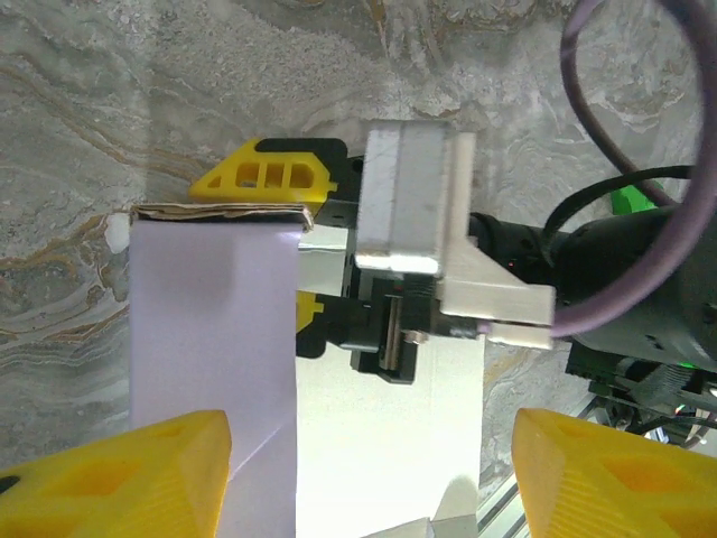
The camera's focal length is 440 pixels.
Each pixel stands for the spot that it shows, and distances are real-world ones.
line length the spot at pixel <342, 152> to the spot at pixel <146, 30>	128 mm
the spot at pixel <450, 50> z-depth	301 mm
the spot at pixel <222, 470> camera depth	89 mm
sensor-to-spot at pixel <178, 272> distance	137 mm
